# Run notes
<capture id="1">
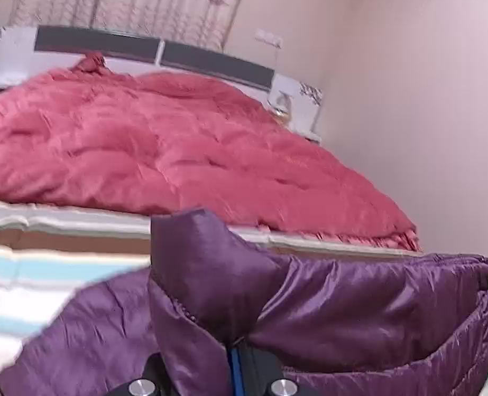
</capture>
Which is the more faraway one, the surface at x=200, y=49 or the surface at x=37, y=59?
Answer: The surface at x=200, y=49
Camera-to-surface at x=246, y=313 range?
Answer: Roughly 0.10 m
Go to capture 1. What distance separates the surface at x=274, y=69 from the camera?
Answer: Roughly 2.57 m
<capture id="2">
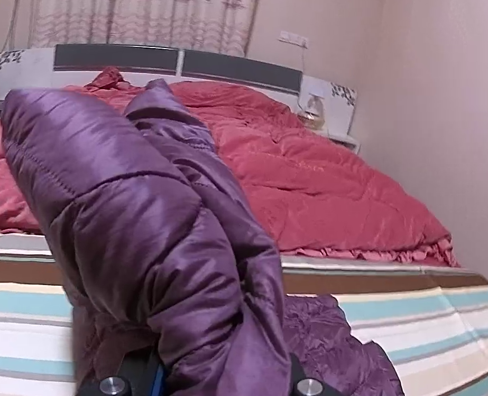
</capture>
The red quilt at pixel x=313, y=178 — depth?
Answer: Roughly 1.00 m
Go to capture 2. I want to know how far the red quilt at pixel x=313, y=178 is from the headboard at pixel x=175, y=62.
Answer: Roughly 1.62 m
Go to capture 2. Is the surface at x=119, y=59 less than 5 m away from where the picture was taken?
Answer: Yes
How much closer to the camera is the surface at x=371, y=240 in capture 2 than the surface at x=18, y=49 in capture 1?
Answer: 0.92 m
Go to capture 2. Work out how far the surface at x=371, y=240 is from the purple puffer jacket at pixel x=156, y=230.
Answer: Roughly 0.80 m
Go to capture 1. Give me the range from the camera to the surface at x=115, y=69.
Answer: Roughly 2.06 m
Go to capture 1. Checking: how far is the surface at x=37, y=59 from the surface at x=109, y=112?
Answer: Roughly 1.44 m
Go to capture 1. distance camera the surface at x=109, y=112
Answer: Roughly 1.02 m
